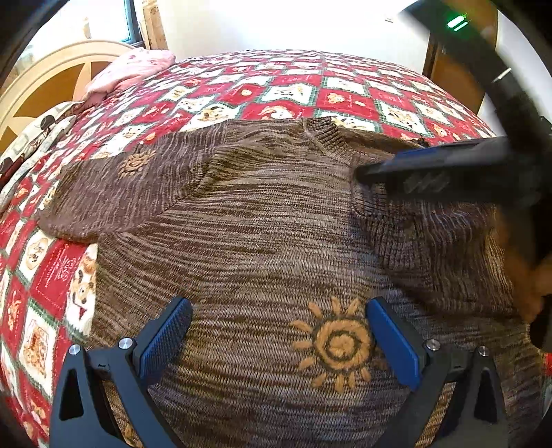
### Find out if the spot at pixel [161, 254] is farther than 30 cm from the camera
no

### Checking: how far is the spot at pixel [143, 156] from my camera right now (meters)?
~0.217 m

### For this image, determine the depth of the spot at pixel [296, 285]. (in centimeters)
~11.7 cm

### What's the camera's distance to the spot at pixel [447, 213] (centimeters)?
~13.4 cm

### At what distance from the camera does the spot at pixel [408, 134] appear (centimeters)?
~23.5 cm

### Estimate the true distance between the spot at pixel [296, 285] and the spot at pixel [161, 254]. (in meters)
~0.092 m

